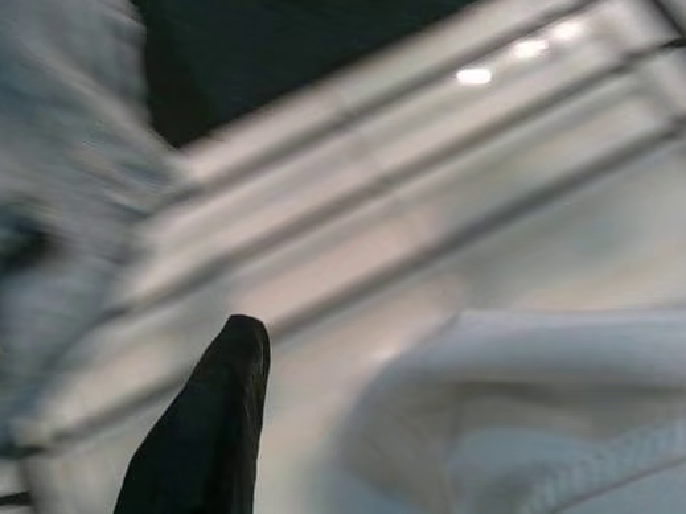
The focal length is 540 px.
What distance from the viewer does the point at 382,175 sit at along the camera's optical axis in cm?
72.0

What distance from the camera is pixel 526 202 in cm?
70.3

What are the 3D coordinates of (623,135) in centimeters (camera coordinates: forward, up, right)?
(71.2, 15.8, 36.3)

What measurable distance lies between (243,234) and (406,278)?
0.728 ft

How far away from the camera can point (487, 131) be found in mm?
729

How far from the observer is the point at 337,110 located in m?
0.75

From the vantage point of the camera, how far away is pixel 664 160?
697 millimetres

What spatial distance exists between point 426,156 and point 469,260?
153mm

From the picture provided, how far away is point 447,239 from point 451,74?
0.24 meters

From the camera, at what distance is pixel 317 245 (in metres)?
0.71

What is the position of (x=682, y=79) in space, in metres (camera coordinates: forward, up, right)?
(0.708, 0.227, 0.435)

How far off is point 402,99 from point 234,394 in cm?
71.9

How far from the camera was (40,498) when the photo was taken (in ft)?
2.04

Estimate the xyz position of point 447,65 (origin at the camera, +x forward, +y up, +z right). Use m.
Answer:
(0.759, 0.268, 0.144)

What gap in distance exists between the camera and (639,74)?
0.72 metres

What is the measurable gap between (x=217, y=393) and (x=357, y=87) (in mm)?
734

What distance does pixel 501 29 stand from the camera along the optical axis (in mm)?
767

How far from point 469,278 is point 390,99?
27.2 cm
